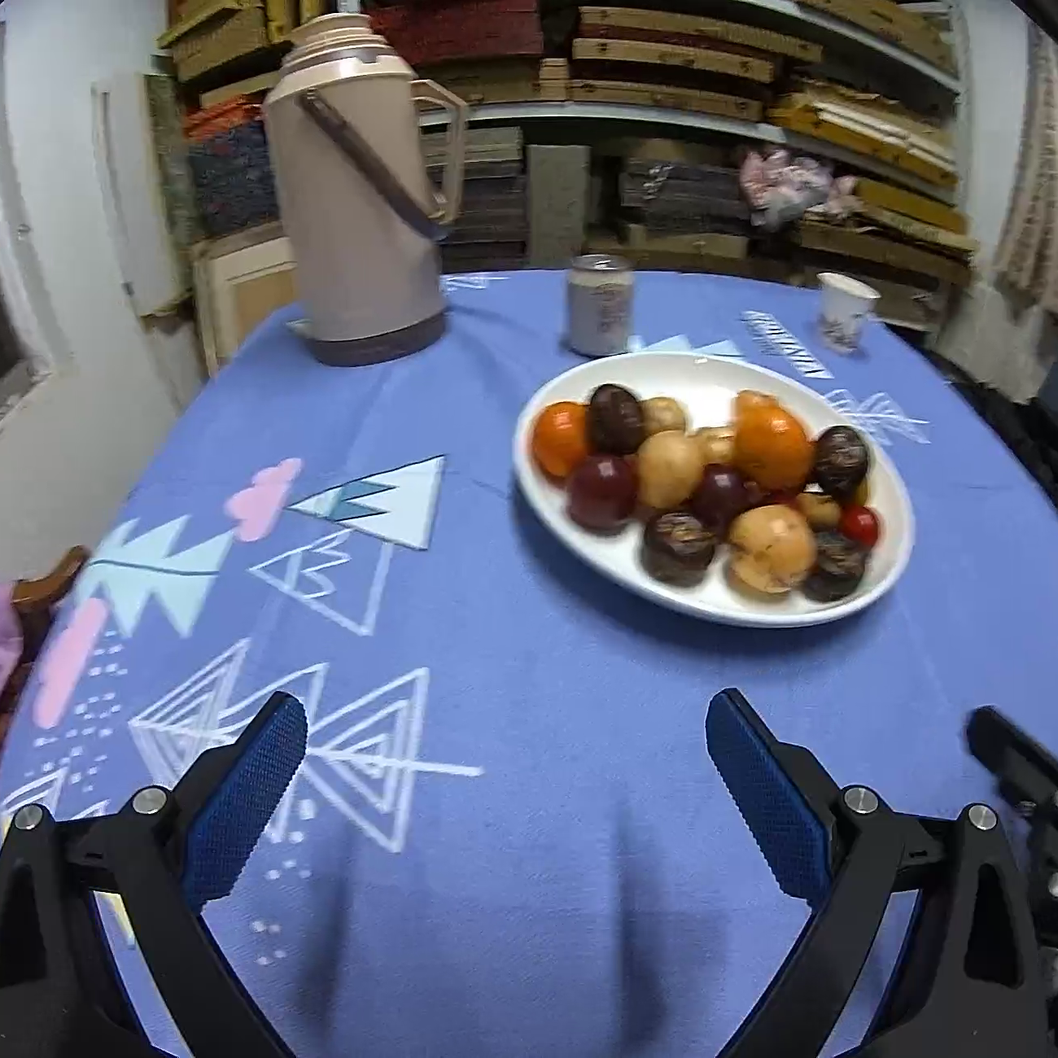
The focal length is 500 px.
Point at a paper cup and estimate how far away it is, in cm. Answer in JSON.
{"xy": [846, 299], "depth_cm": 41.1}
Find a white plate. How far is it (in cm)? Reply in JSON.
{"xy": [706, 383], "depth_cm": 36.2}
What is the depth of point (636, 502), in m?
0.260
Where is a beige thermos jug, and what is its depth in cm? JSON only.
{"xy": [363, 211], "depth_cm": 35.7}
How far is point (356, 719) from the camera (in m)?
0.214
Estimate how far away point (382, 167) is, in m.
0.325
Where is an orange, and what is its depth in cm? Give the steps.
Location: (561, 424)
Endpoints: (557, 402), (562, 479)
Size in the image = sqrt((562 - 557)**2 + (479 - 402)**2) = 77 px
Actual size ~ 4.5 cm
Distance = focal length * actual size / size in the image = 500 * 4.5 / 77 = 29.2 cm
